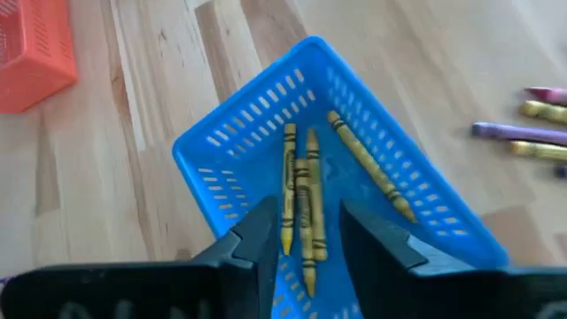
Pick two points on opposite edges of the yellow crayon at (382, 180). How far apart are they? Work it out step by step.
True span ~ 9.2 cm
Endpoints: (329, 112), (415, 222)
Span in pixels = sqrt((415 - 329)**2 + (222 - 112)**2) = 140 px
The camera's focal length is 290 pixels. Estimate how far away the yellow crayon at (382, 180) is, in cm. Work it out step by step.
Depth = focal length * true span / span in pixels = 290 * 9.2 / 140 = 19.1 cm
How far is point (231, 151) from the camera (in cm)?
20.8
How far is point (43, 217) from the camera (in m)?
0.272
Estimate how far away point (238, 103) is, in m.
0.175
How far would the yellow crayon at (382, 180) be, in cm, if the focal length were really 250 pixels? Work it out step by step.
Depth = focal length * true span / span in pixels = 250 * 9.2 / 140 = 16.4 cm
